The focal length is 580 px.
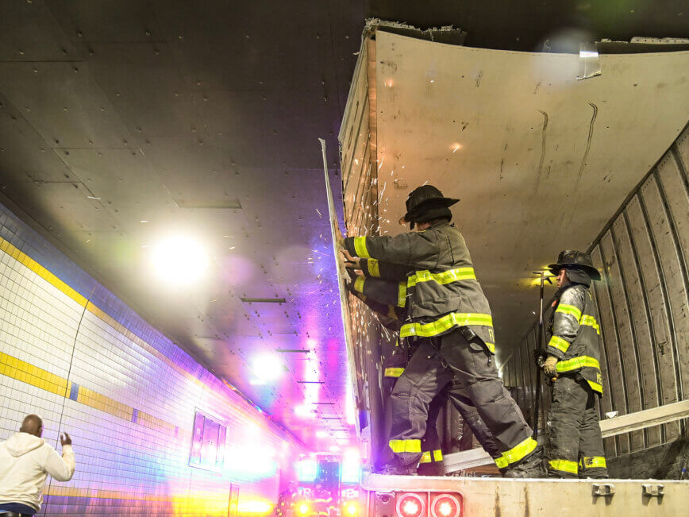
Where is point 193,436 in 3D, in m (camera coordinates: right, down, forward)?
(-3.31, 3.92, 12.94)

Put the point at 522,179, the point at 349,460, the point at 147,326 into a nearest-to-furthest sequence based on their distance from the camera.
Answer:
the point at 522,179 → the point at 147,326 → the point at 349,460

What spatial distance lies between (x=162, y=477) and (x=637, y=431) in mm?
8946

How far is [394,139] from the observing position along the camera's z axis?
15.8ft

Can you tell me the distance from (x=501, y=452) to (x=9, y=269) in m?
5.81

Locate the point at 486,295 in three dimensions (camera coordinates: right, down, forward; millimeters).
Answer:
(1847, 472, 7312)

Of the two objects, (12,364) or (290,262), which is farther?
(290,262)

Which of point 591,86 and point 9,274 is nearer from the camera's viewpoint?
point 591,86

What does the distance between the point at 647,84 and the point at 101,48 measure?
4060mm

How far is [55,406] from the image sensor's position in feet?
25.0

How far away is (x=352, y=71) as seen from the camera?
4.48 m

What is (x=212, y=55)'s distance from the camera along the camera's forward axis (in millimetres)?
4490

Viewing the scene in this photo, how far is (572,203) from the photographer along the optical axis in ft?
17.9

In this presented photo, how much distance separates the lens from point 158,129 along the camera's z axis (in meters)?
5.42

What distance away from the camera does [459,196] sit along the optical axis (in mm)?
5532

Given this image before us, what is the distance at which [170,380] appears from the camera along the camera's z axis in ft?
38.4

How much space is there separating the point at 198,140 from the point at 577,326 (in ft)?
12.4

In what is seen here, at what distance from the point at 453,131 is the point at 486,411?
2.35 m

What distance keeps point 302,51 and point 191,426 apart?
10.4 meters

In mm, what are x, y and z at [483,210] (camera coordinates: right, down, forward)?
(1402, -479, 5698)

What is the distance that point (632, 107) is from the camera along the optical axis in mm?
4252

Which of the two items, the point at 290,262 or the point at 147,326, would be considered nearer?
the point at 290,262

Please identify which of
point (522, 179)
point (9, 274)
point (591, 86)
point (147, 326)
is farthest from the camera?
point (147, 326)
